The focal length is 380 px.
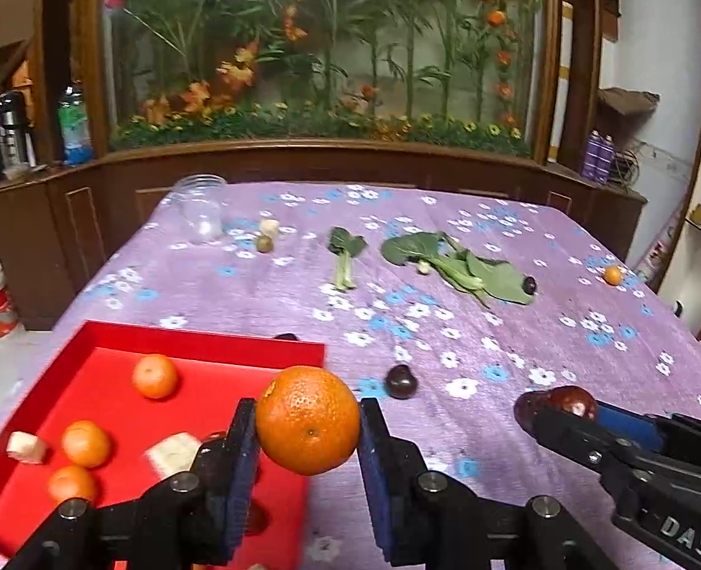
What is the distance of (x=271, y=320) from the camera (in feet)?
1.238

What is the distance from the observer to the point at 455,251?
55.8 cm

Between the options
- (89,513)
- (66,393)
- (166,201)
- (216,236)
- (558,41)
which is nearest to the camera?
(89,513)

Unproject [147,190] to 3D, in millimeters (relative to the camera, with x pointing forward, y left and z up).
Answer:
(1292, 778, 381)

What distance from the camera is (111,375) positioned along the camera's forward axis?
0.936 feet

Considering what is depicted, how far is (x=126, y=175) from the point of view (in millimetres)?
1242

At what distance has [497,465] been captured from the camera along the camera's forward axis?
247mm

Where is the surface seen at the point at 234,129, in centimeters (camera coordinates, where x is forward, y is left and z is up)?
(129.2, 42.1, 59.1)

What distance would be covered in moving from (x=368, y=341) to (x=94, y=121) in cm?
142.8

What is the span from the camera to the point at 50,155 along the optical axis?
3.695 ft

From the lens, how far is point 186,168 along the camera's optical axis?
1274mm

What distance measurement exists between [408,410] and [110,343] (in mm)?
283

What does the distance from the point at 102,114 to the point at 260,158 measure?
673 mm

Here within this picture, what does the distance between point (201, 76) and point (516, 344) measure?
1353 millimetres

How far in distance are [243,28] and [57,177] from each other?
2.910ft

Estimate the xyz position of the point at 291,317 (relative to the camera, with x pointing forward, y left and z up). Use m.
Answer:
(0.385, 0.060, -0.033)

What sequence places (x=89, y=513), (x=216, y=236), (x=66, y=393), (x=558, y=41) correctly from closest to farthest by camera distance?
(x=89, y=513)
(x=66, y=393)
(x=216, y=236)
(x=558, y=41)

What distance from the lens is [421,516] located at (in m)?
0.071

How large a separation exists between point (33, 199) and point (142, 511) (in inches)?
62.02

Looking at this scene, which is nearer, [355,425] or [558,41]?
[355,425]

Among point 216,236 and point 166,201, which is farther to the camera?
point 166,201

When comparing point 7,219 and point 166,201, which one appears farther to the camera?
point 7,219

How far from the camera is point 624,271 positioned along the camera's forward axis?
0.552 m
